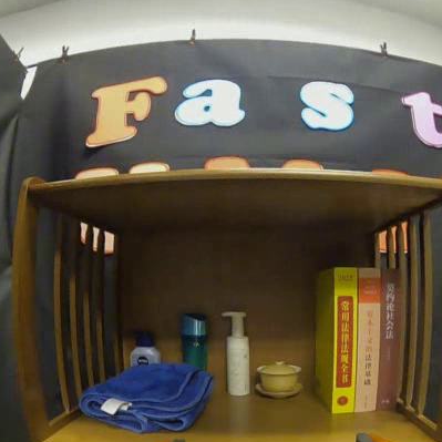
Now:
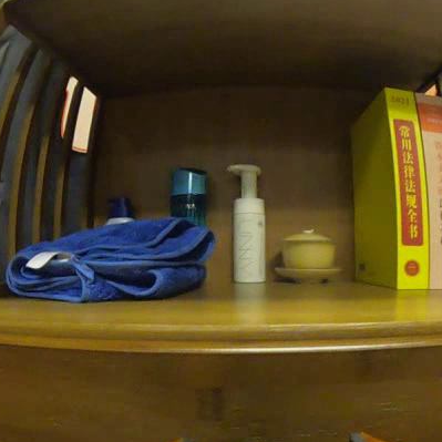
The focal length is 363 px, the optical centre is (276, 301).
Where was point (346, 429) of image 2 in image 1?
out of view
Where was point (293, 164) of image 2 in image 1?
[270, 302]
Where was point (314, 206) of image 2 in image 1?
[285, 336]
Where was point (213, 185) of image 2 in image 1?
[211, 324]
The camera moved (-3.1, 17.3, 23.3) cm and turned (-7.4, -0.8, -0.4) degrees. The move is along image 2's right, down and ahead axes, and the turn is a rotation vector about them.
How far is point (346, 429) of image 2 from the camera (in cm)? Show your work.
Same point in image 1: out of view, so can't triangulate
Depth by eye ~ 20.1 cm
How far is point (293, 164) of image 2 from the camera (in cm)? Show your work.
Same point in image 1: (270, 302)
Lens distortion: too large to triangulate
Depth by eye ~ 58.7 cm
